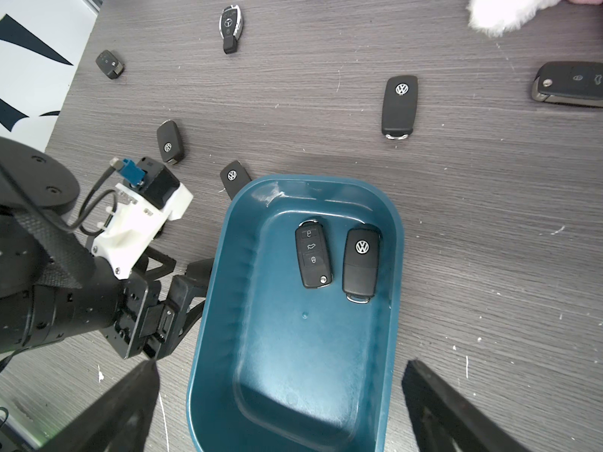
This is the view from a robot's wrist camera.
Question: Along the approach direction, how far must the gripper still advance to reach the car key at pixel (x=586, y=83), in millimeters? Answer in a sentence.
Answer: Depth-wise, along the approach, the car key at pixel (x=586, y=83) lies in front of the fingers by 196 millimeters.

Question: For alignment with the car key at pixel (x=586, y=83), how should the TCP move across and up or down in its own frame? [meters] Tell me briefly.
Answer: Shift 0.265 meters to the right and 0.094 meters up.

